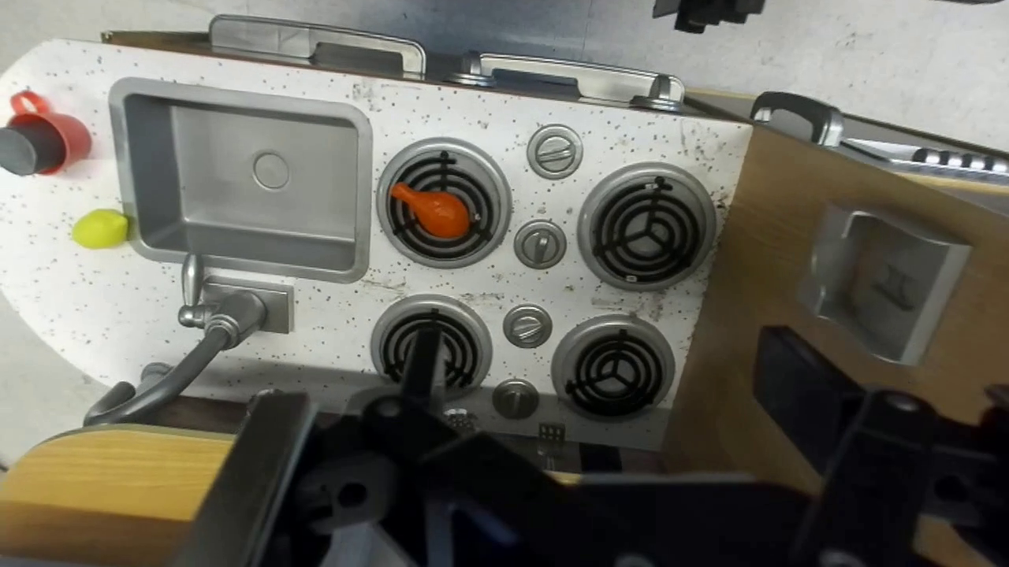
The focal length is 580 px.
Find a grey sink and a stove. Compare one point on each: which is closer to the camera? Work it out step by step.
Grey sink: at (228, 169), depth ≈ 63.9 cm
Stove: at (544, 189), depth ≈ 56.4 cm
Depths: 56.4 < 63.9
Closer: stove
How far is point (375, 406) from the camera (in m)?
0.112
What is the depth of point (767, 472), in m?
0.468
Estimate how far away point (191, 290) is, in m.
0.581
